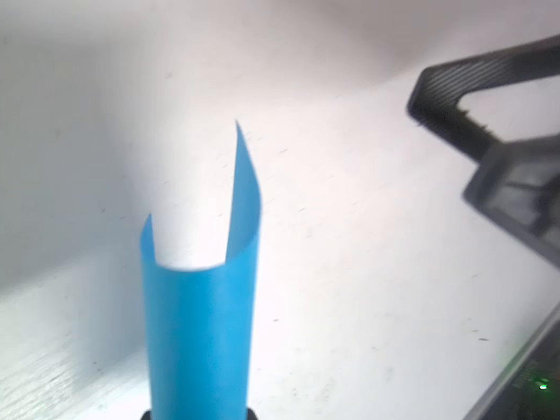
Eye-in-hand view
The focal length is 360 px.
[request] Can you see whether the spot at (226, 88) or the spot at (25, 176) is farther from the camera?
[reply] The spot at (226, 88), it's more distant.
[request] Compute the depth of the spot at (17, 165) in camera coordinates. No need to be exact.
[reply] Around 10 cm.
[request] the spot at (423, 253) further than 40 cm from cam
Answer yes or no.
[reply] No
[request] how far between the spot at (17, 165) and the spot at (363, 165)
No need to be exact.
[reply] The distance is about 18 cm.
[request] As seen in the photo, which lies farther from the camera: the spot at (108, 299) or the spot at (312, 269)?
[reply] That's the spot at (312, 269).
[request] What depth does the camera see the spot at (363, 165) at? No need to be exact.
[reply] The depth is 22 cm.
